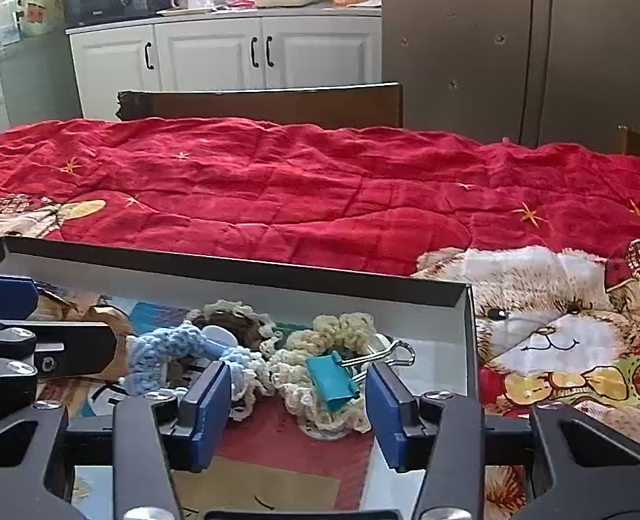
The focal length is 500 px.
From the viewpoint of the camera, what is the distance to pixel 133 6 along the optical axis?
5.606 ft

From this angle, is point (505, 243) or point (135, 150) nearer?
point (505, 243)

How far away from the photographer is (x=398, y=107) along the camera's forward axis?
677 mm

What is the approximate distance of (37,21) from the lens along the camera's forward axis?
5.817 feet

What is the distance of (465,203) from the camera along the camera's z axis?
16.26 inches

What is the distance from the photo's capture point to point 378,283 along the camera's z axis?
272mm

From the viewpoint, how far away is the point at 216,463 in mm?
210

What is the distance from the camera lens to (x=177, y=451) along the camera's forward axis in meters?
0.090

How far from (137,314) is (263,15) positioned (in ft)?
5.246

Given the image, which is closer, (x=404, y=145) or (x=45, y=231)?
(x=45, y=231)

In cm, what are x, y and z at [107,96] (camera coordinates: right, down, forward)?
(-89.3, -68.9, 193.7)

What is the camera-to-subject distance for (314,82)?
170.4cm

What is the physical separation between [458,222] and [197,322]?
22.2 cm

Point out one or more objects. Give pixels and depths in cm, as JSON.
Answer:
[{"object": "teal binder clip", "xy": [331, 378], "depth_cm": 22.1}, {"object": "tray", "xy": [235, 267], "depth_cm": 28.7}]

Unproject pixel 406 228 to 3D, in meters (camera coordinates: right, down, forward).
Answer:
(0.065, -0.024, 0.380)

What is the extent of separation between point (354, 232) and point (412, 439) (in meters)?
0.283

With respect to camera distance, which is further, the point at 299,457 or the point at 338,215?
the point at 338,215

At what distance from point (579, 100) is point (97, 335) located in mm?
1342
